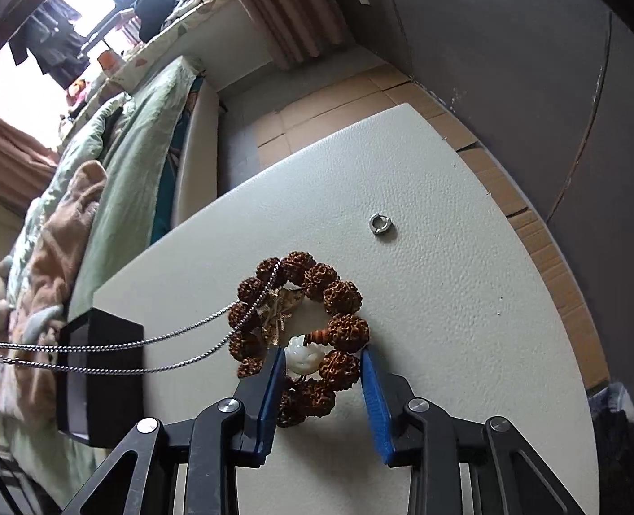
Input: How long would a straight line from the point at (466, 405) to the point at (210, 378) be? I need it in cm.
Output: Around 15.7 cm, point to point.
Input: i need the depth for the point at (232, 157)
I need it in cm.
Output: It's 109.0 cm away.
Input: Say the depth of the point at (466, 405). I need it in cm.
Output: About 10.1 cm.
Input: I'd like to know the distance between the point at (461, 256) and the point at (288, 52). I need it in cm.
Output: Best guess: 149.5 cm.
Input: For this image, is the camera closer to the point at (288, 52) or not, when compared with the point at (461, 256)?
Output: No
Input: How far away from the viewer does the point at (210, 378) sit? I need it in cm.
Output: I'd say 16.5 cm.
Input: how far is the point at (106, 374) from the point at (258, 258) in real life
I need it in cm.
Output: 15.6 cm
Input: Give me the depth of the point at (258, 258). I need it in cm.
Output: Depth: 19.0 cm.
